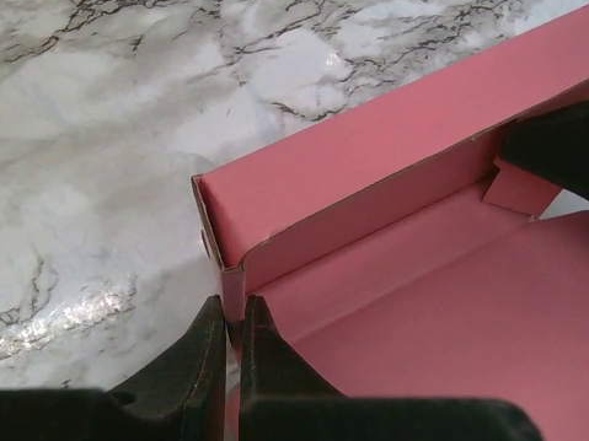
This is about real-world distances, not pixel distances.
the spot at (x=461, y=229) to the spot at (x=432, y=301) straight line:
31 millimetres
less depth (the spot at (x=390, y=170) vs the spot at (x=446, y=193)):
The spot at (x=390, y=170)
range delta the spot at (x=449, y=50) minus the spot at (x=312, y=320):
60 millimetres
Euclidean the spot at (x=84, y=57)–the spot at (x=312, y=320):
131 millimetres
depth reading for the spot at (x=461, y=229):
184 millimetres
